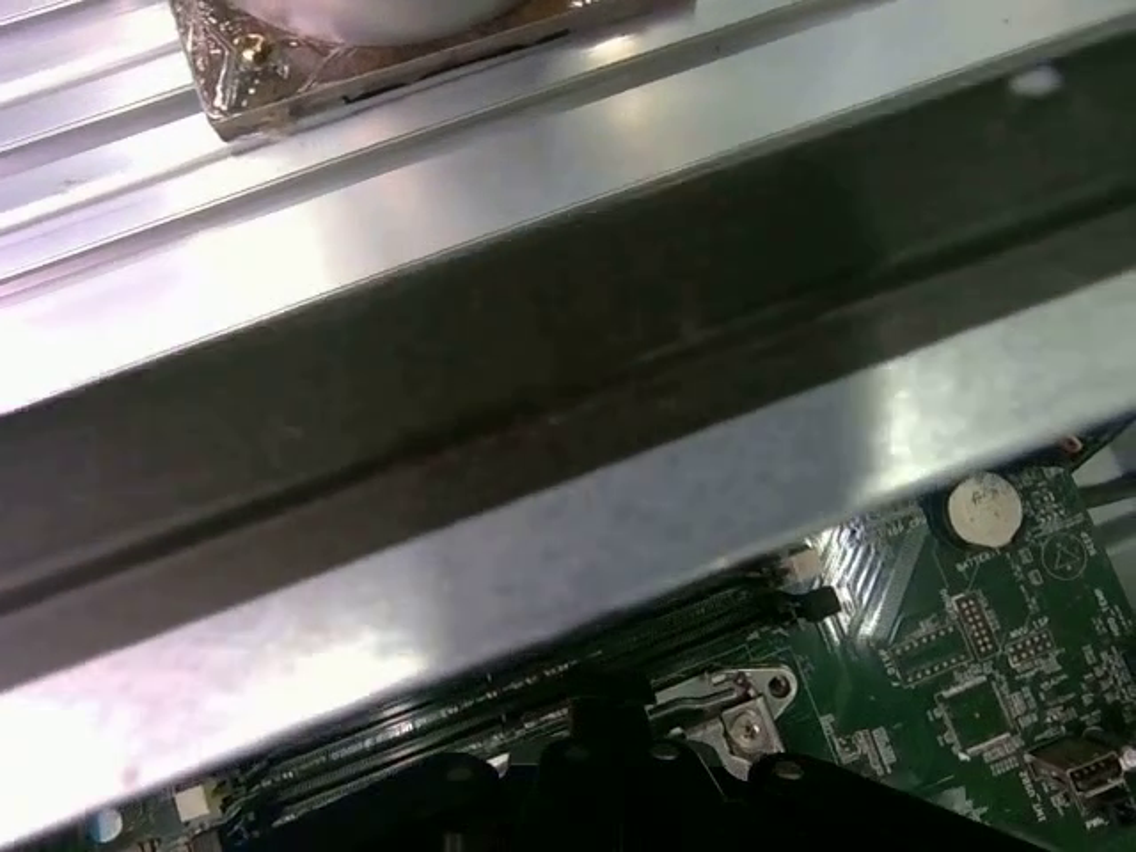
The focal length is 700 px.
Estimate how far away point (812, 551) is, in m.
0.177
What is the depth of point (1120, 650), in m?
0.185
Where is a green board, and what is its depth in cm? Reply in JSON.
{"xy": [964, 657], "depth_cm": 18.3}
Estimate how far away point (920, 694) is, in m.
0.182
